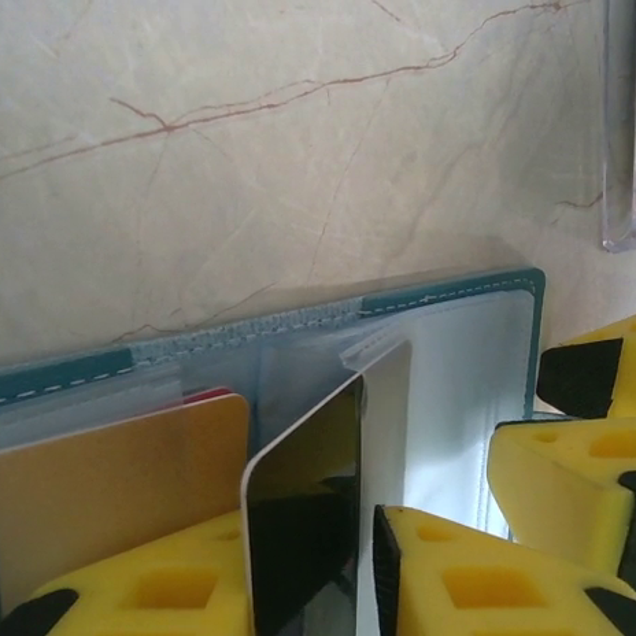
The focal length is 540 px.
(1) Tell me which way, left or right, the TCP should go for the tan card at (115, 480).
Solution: From what I can see, left.
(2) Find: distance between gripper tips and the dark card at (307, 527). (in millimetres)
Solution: It's 16mm.
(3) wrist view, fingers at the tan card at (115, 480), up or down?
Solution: It has to go up to point at the tan card at (115, 480).
